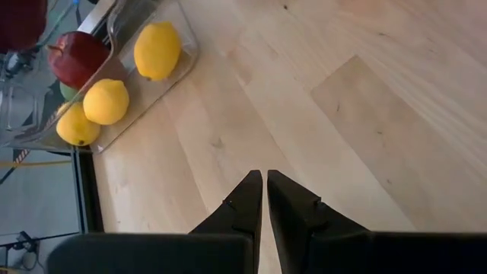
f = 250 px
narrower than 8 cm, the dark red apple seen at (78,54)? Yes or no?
yes
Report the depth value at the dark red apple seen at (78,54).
about 29.7 cm
